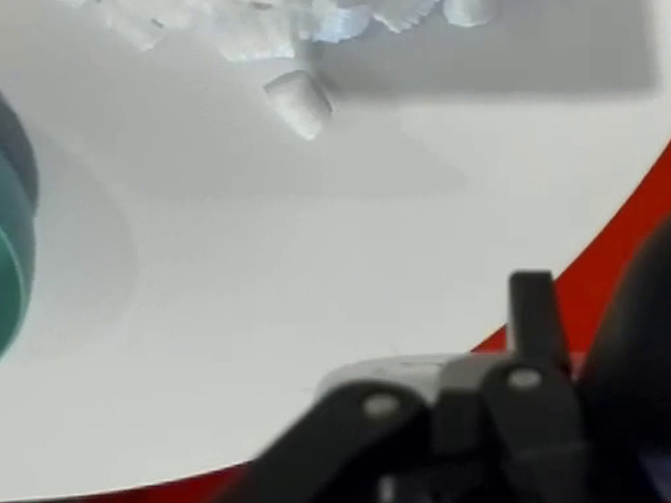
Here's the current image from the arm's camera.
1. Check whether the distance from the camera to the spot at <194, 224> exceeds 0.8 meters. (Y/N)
N
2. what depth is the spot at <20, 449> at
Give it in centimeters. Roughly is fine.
Depth: 61 centimeters.
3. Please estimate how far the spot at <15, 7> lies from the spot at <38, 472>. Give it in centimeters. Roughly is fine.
About 31 centimeters, straight-line.
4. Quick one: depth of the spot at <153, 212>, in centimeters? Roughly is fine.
It's roughly 49 centimeters from the lens.
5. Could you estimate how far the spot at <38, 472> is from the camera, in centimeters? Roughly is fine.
Somewhere near 63 centimeters.
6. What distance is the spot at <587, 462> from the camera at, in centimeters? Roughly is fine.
Roughly 10 centimeters.
